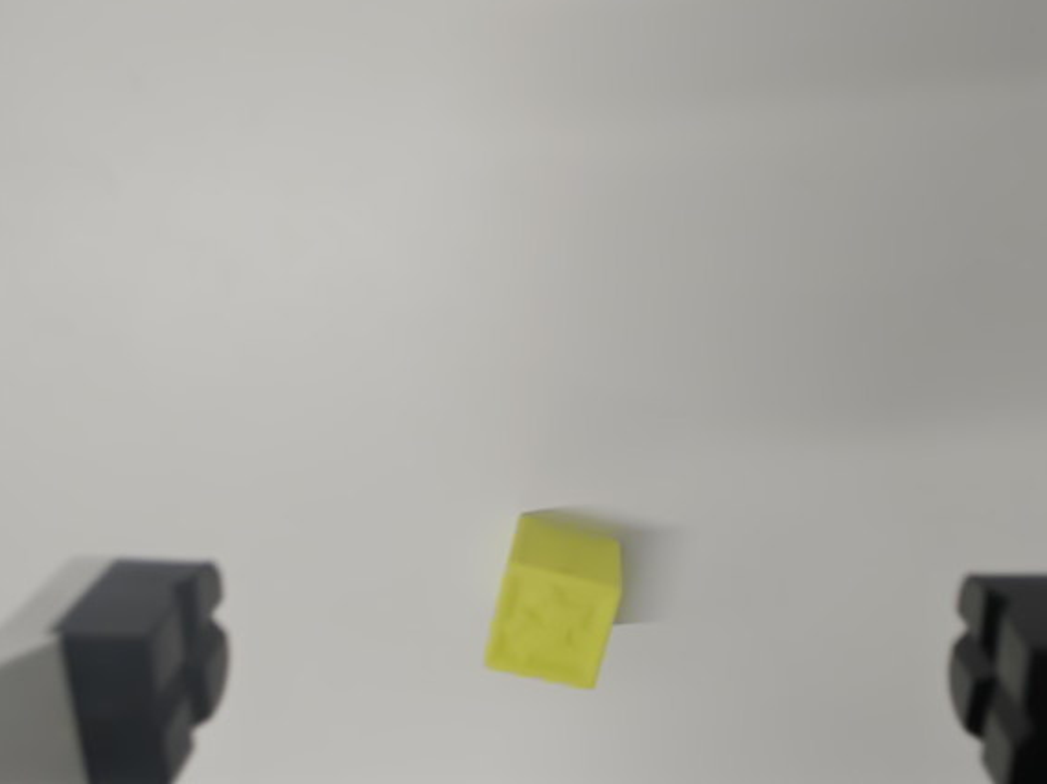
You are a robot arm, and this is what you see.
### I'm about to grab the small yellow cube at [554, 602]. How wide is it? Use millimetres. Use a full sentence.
A grasp on the small yellow cube at [554, 602] requires a jaw opening of about 57 mm.

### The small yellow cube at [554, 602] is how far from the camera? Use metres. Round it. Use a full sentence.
The small yellow cube at [554, 602] lies at roughly 0.43 m from the camera.

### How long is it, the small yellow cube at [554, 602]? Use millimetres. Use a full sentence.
The span of the small yellow cube at [554, 602] along its longest direction is 81 mm.

